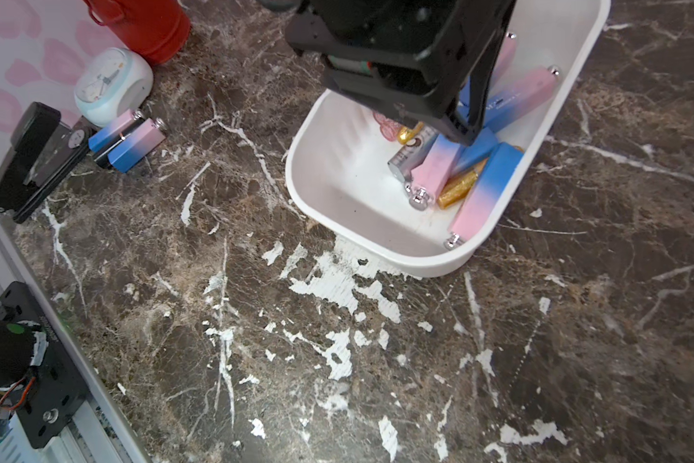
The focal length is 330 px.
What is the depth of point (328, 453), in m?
0.252
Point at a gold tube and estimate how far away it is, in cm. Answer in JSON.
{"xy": [462, 182], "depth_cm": 26.2}
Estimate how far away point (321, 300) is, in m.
0.289
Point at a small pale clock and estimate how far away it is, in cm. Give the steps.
Pixel: (114, 84)
Opposite edges: (83, 115), (141, 57)
Apparent size = √((141 − 83)² + (115 − 57)²) = 82 px
Physical size ≈ 10.3 cm
Depth = focal length × physical size ÷ apparent size = 330 × 10.3 ÷ 82 = 41.5 cm
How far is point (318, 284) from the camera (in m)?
0.294
